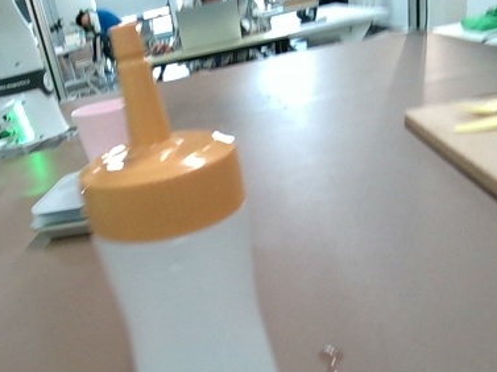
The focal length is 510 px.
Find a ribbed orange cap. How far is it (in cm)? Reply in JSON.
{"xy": [168, 186], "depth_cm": 14.3}
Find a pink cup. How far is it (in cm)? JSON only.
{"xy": [100, 122], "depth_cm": 53.3}
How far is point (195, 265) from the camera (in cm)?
15.4
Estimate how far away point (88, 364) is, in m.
0.343
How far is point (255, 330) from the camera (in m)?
0.173
